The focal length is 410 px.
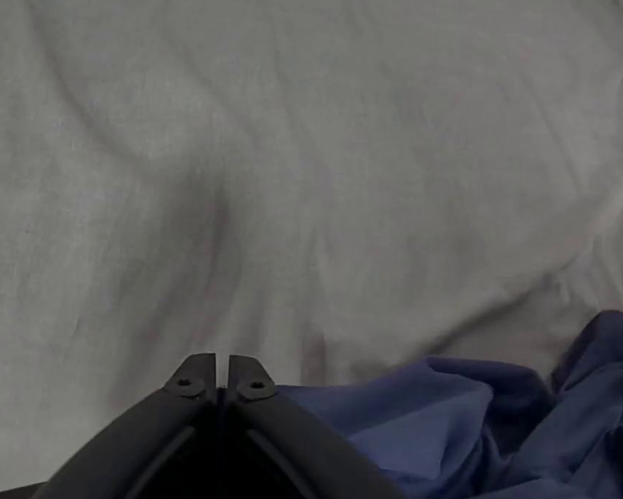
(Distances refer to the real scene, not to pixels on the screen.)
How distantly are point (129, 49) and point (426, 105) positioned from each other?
0.228 m

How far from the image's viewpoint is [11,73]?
0.208m

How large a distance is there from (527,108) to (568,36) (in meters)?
0.273

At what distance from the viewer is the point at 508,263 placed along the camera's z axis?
26.2 centimetres

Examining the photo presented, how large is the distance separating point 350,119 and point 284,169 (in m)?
0.069

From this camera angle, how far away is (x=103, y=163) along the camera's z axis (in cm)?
20.3

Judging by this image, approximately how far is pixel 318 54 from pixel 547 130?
0.741 feet

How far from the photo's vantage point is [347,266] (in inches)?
8.86

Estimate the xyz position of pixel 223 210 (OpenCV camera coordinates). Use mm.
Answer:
(-46, -20, 215)

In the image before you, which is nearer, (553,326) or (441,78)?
(553,326)

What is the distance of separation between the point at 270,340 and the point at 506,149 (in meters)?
0.243

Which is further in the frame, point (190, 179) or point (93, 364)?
point (190, 179)

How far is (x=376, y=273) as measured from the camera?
229mm

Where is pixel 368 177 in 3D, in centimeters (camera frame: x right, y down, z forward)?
(3.6, -4.4, 25.5)

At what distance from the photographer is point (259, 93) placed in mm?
260

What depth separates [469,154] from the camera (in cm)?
29.4

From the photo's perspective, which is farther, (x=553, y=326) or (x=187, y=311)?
(x=553, y=326)

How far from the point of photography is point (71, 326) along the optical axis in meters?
0.168

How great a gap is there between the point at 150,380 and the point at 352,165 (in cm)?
17.0

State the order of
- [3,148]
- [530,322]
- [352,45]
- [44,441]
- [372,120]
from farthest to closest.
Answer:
[352,45], [372,120], [530,322], [3,148], [44,441]

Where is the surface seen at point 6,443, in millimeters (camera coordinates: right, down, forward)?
(-126, 93, 138)

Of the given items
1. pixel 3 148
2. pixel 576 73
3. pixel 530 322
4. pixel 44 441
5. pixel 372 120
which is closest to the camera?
pixel 44 441

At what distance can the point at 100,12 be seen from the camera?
25.5 centimetres
